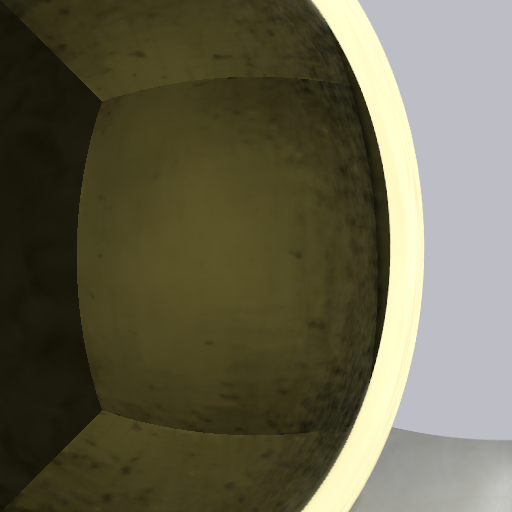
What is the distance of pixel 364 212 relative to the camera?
0.52m

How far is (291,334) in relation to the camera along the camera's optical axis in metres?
0.28

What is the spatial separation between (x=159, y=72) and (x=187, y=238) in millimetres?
146

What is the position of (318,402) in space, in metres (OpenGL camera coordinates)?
(0.121, -0.283, -0.366)

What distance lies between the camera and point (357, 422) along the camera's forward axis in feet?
0.05

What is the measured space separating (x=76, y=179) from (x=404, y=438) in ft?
7.78

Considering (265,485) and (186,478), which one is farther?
(265,485)

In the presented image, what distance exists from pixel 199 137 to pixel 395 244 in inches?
7.56

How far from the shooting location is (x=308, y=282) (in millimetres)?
307

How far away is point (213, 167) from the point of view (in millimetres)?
185

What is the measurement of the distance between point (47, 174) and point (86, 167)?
2.7 cm

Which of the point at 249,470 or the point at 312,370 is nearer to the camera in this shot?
the point at 249,470

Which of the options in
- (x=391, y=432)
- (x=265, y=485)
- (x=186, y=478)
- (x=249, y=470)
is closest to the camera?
(x=186, y=478)

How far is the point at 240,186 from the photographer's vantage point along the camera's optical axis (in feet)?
0.69

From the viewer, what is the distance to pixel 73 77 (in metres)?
0.09

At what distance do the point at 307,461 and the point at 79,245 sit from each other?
1.966 feet

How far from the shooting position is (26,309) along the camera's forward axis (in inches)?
3.22

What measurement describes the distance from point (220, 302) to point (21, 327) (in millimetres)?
158

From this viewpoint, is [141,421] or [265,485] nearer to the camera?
[141,421]

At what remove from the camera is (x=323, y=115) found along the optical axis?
358 millimetres

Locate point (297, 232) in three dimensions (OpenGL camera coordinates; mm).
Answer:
(52, 30, -283)

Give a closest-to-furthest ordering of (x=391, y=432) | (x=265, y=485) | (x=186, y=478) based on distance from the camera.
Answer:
(x=186, y=478), (x=265, y=485), (x=391, y=432)

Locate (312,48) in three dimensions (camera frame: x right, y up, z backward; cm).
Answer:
(12.8, 47.0, -35.4)
